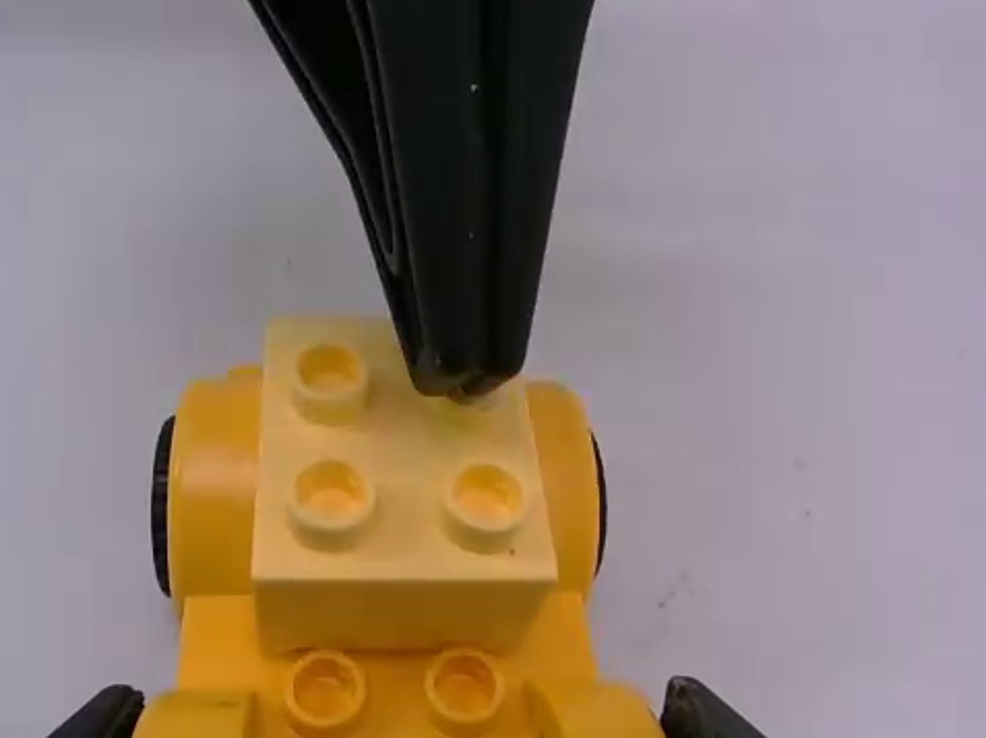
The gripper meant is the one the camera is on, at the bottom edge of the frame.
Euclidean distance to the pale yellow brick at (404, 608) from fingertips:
1.6 centimetres
